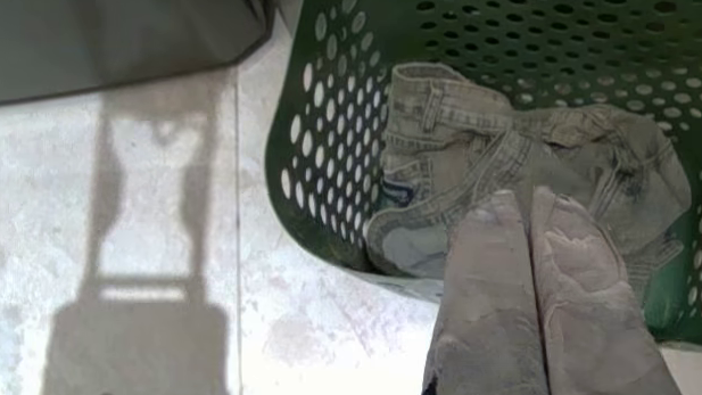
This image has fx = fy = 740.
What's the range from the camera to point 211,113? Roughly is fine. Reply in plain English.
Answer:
Seen from the camera, point 211,113 lies at a depth of 84 cm.
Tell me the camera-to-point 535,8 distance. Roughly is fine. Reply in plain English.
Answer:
From the viewpoint of this photo, point 535,8 is 60 cm away.
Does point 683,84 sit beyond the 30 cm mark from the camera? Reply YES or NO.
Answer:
YES
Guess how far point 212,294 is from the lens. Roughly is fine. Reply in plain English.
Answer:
The depth of point 212,294 is 79 cm.
